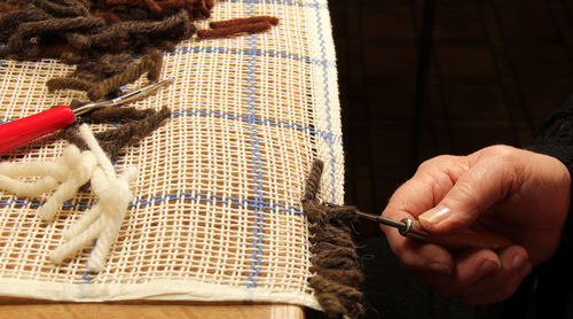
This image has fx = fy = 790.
### Which is closest to the camera between point 30,262 and the tool's metal shaft at pixel 123,98?
point 30,262

### How far away from the viewer does the brown wool yarn at pixel 122,132 sit? Use cm. Just the number.
51.2

### how far apart the tool's metal shaft at pixel 123,98 and the brown wool yarn at pixel 122,132
Use cm. Just the number.
3.5

